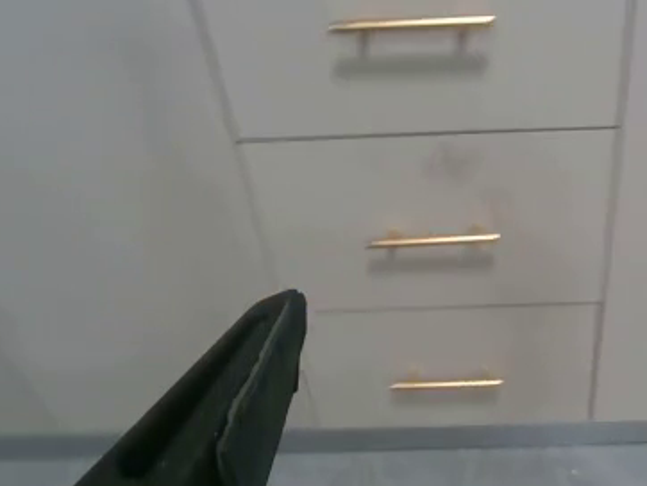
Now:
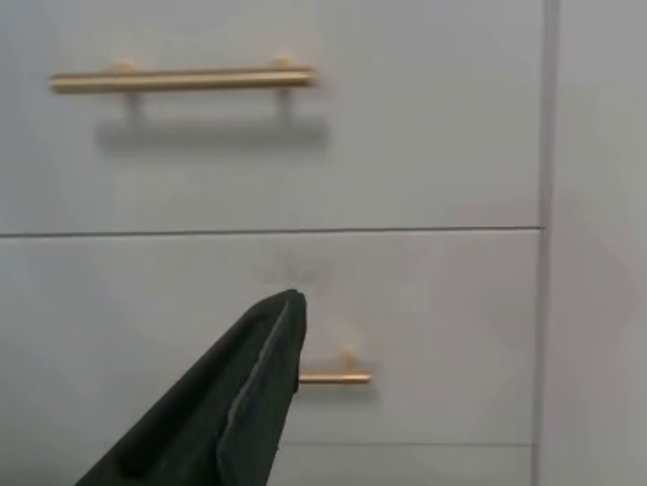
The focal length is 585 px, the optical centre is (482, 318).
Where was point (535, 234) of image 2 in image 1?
[612, 133]
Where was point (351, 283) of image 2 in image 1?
[484, 170]
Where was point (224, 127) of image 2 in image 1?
[420, 57]
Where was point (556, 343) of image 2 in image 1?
[618, 216]
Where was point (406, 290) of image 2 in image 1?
[520, 175]
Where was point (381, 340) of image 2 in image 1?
[498, 216]
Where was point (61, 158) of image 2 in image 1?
[310, 80]
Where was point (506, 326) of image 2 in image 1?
[585, 201]
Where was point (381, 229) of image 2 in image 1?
[509, 129]
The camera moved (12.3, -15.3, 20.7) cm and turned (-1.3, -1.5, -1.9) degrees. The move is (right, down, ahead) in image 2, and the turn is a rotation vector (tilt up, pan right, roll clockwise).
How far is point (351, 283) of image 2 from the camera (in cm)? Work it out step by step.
Same point in image 1: (484, 170)
Lens distortion: small
With the camera's turn undone = (484, 170) rotated by (1.3, 1.5, 1.9) degrees = (505, 156)
Parallax in x = 505 - 351 = 154 px
Pixels from centre = 505 - 482 = 23 px
Depth = (focal length · move right - pixels from centre · move ahead) / parallax = (585 · 12.3 - 23 · 20.7) / 154 = (7195.5 - 476.1) / 154 = 6719.4 / 154 = 43.6 cm
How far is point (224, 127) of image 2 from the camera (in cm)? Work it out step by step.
Same point in image 1: (420, 57)
Lens distortion: small
With the camera's turn undone = (420, 57) rotated by (1.3, 1.5, 1.9) degrees = (444, 40)
Parallax in x = 444 - 224 = 220 px
Pixels from centre = 444 - 482 = -38 px
Depth = (focal length · move right - pixels from centre · move ahead) / parallax = (585 · 12.3 - (-38) · 20.7) / 220 = (7195.5 - (-786.6)) / 220 = 7982.1 / 220 = 36.3 cm
